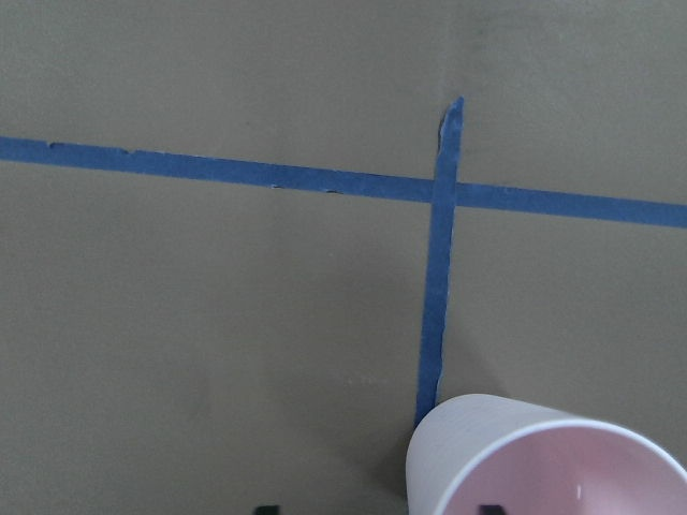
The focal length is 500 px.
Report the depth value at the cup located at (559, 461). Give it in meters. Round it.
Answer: 0.19 meters
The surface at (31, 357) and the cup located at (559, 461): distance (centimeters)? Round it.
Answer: 21 centimeters
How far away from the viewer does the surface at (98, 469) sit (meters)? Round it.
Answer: 0.20 meters
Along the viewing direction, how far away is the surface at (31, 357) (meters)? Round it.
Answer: 0.20 meters
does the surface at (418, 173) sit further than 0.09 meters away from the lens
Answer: Yes
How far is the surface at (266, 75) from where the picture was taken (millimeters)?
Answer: 211 millimeters
